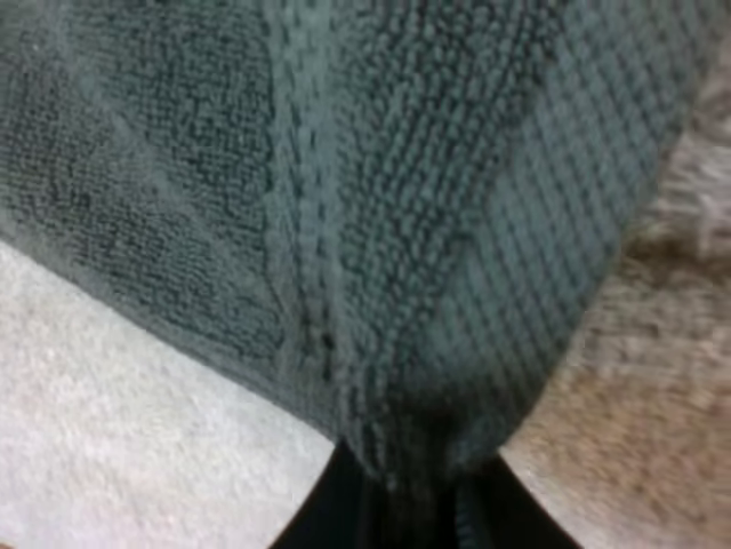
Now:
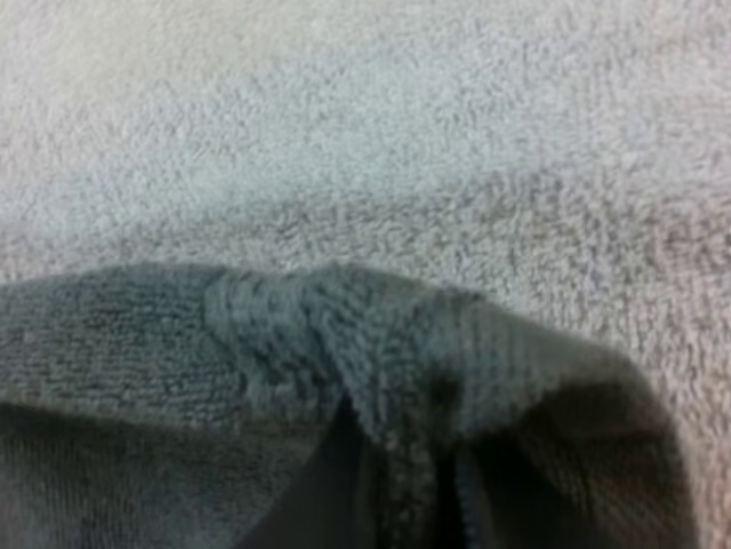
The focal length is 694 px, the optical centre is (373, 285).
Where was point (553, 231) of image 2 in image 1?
out of view
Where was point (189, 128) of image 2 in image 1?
out of view
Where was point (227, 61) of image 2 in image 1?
out of view
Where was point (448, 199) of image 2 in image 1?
out of view
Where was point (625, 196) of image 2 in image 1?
out of view
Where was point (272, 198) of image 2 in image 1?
out of view
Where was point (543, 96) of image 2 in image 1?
out of view
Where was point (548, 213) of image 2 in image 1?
out of view
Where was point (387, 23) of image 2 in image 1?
out of view
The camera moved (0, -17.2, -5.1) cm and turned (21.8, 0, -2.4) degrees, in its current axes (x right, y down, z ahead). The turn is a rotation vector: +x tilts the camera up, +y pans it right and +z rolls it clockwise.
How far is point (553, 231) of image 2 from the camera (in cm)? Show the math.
Same point in image 1: out of view, so can't triangulate
Depth ~ 15.2 cm
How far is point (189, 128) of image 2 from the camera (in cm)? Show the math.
Same point in image 1: out of view, so can't triangulate
Depth ~ 20.5 cm
